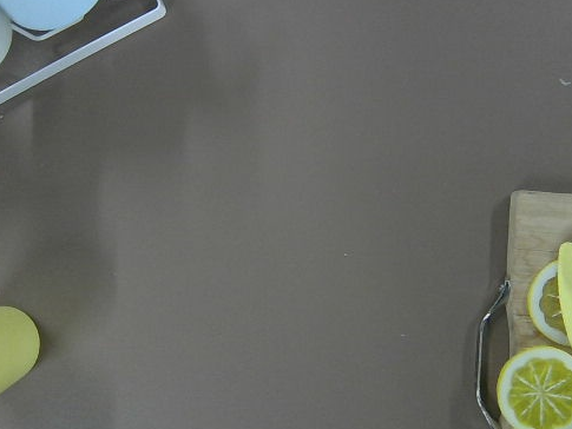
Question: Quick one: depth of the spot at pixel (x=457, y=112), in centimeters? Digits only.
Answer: 39.4

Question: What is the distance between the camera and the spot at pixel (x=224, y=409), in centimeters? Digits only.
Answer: 40.3

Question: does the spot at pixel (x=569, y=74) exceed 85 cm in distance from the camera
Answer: No

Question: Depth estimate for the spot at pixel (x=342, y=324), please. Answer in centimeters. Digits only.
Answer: 39.7

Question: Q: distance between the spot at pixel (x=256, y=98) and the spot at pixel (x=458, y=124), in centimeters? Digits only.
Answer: 14.9

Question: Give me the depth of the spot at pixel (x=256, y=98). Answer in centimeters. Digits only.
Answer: 40.9

